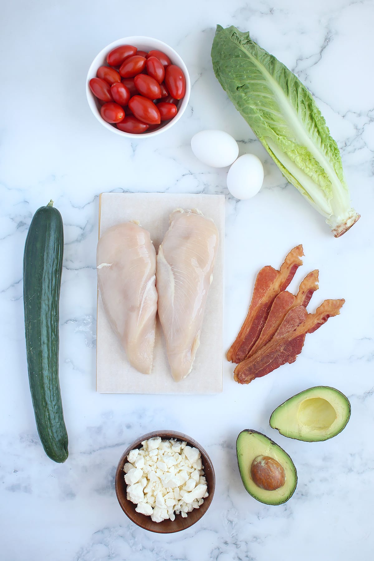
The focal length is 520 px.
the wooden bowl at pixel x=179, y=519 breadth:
11.5 centimetres
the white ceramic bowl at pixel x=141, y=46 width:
12.1 centimetres
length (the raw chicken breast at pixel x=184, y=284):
20.1 centimetres
